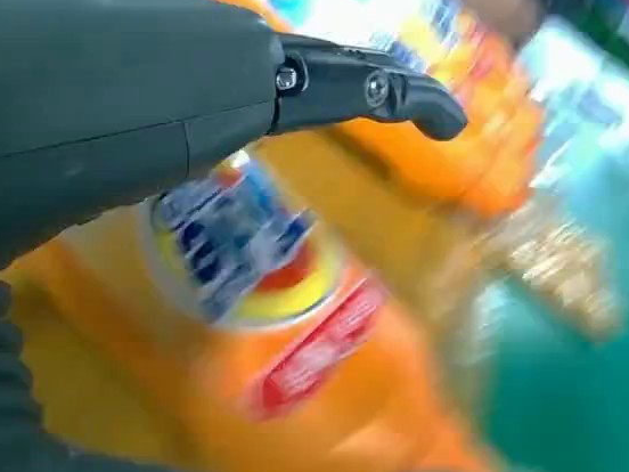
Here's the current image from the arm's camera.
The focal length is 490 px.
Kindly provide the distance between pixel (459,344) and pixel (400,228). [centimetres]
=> 8.4 cm
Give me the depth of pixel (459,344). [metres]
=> 0.283 m
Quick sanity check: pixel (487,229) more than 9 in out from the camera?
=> Yep
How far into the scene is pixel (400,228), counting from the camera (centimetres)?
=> 32.3 cm
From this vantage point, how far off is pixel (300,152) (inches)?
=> 12.7 in
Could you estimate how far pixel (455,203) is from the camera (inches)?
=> 14.5 in
